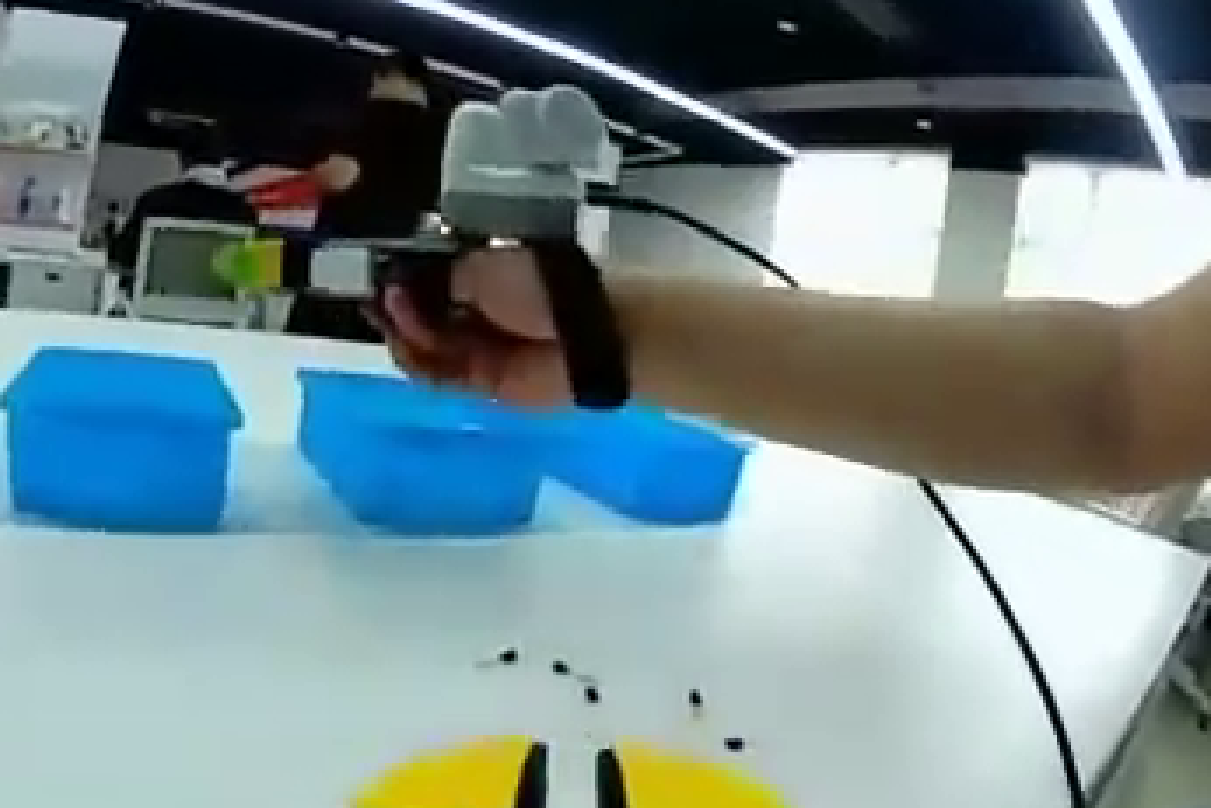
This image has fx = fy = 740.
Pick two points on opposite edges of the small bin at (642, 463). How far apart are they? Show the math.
Actual size: about 13.2 cm
Edge pixels: (555, 436), (732, 491)
Size in the image = sqrt((732 - 555)^2 + (491 - 436)^2) = 185 px
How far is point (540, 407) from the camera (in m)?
0.34
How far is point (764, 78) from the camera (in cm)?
423.9
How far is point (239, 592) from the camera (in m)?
0.27
